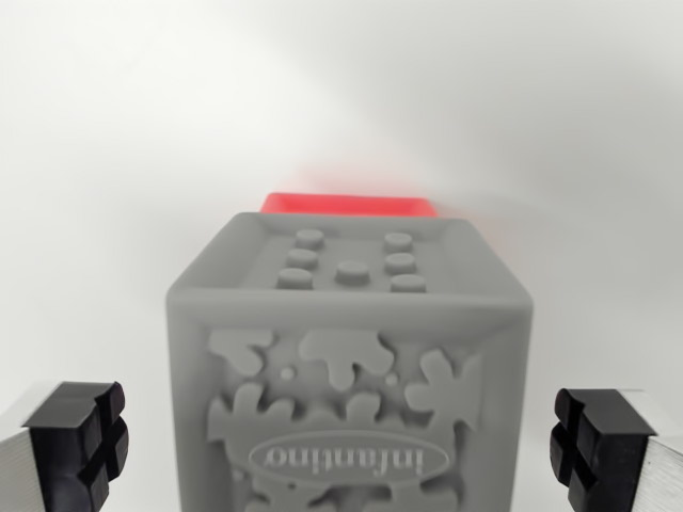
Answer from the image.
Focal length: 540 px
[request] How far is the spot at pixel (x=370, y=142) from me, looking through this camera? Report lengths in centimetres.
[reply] 17.7 cm
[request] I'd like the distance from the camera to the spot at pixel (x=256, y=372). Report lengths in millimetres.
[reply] 85 mm
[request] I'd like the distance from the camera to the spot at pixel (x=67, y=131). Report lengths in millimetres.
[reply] 178 mm
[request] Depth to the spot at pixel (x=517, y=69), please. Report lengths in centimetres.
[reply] 17.1 cm
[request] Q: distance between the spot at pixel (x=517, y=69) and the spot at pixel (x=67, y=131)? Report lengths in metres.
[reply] 0.146 m
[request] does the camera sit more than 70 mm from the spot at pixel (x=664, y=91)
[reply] yes
